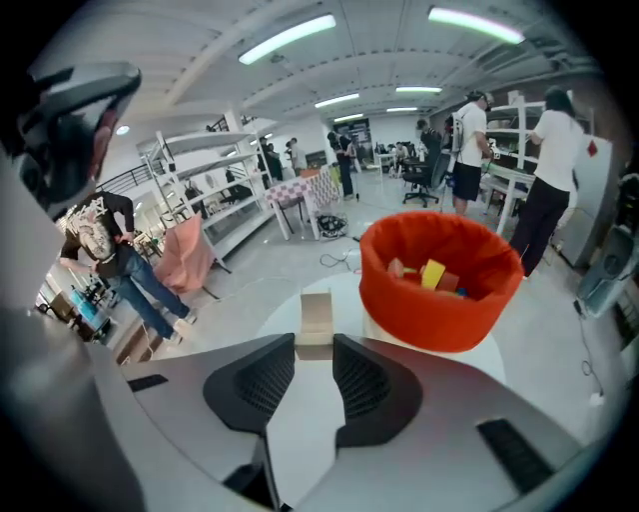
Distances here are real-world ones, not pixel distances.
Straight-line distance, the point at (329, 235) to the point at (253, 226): 156.5 centimeters.
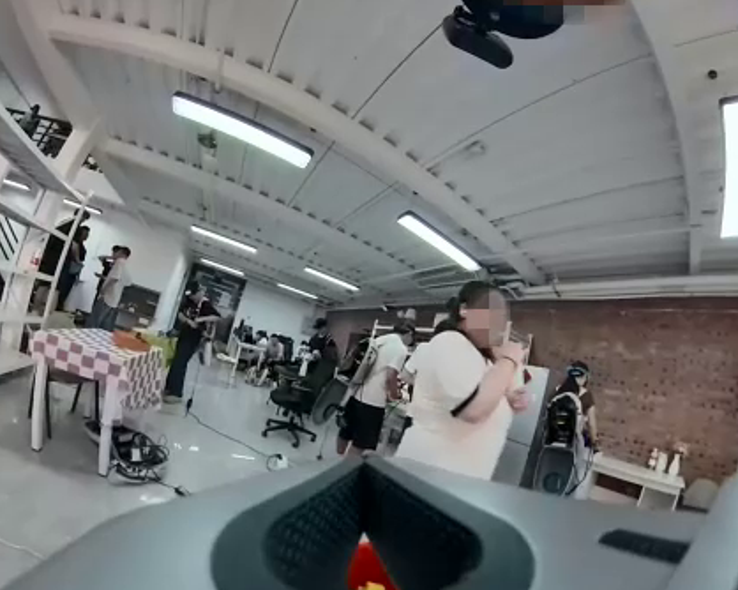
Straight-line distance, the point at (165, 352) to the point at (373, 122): 315.9 centimeters.
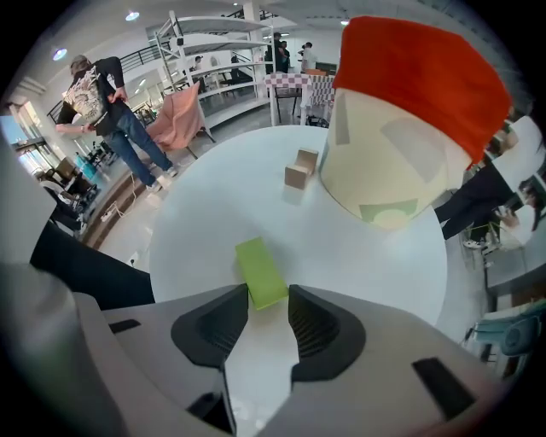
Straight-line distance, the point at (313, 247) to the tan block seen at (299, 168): 9.4 centimeters.
